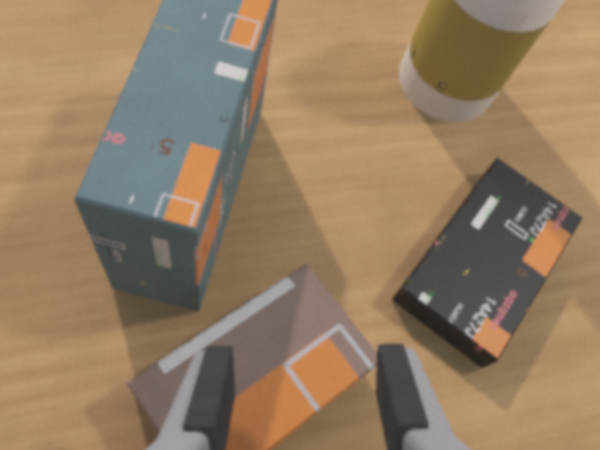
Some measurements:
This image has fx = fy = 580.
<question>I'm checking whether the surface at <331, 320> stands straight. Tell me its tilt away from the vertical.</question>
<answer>Approx. 90°.</answer>
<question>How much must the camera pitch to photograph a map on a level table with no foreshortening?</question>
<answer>Approx. 27°.</answer>
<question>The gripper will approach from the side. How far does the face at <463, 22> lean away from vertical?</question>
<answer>Approx. 0°.</answer>
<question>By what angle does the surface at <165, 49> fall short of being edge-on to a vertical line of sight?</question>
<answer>Approx. 90°.</answer>
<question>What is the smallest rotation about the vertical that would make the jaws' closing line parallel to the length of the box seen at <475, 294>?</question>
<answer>Approx. 52°.</answer>
